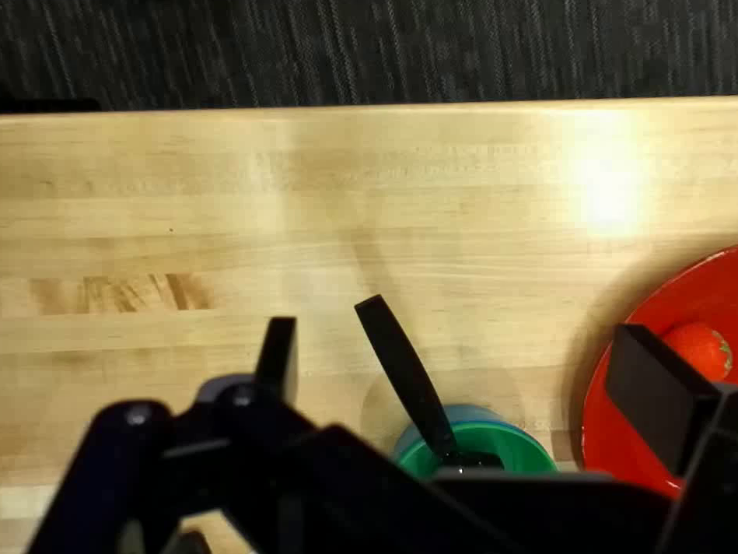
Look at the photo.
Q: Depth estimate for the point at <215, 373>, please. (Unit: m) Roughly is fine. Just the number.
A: 0.41
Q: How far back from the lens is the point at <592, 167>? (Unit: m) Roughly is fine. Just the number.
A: 0.39
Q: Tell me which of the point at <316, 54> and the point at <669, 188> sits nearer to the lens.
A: point at <669, 188>
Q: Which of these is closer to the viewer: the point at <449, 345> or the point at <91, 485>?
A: point at <91, 485>
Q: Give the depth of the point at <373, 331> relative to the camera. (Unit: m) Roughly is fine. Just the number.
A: 0.31
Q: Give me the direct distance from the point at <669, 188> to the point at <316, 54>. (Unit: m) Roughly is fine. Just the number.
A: 0.99
